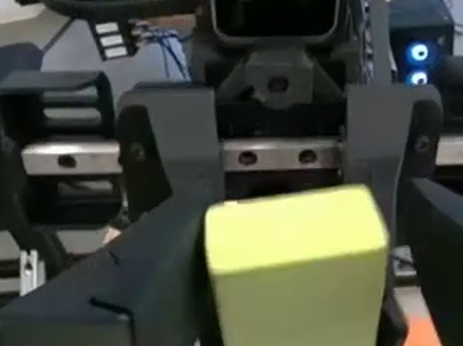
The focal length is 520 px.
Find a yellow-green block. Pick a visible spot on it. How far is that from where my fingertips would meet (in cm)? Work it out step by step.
Where the fingertips would meet: at (323, 210), depth: about 10.9 cm
Yellow-green block: at (295, 245), depth: about 8.7 cm
Ahead = object depth - fingertip depth = 8.7 - 10.9 = -2.2 cm
Right of the fingertips: about -0.7 cm
Down from the fingertips: about 0.2 cm
Straight-line distance = sqrt(ahead^2 + right^2 + down^2) = sqrt((-2.2)^2 + (-0.7)^2 + 0.2^2) = 2.3 cm
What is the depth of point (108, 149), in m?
0.173
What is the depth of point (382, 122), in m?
0.150
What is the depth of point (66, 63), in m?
3.254
